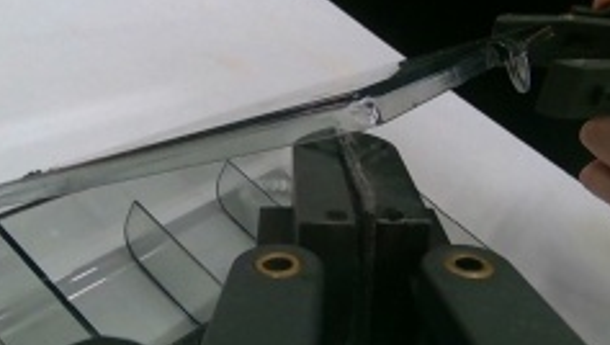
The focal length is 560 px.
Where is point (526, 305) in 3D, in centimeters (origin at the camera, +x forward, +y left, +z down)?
(6.3, -2.4, 1.5)

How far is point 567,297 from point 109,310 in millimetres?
291

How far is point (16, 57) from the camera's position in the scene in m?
0.28

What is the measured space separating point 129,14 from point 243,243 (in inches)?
8.08

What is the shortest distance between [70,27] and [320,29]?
248 mm

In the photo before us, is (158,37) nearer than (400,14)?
Yes

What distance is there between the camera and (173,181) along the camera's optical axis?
26.7 cm

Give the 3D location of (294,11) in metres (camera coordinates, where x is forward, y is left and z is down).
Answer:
(0.522, 0.010, -0.151)

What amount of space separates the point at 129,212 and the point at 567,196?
1.287 ft

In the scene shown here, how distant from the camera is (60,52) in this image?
1.003 ft

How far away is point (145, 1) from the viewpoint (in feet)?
1.31

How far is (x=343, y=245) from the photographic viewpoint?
0.08 metres

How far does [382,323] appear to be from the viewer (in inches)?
3.08

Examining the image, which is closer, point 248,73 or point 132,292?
point 132,292

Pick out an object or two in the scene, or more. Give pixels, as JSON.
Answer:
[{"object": "half-raised lid", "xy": [250, 135]}]

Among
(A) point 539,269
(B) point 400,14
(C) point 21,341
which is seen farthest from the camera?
(B) point 400,14

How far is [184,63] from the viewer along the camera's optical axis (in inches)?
14.17

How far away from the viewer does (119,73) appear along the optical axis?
317 millimetres
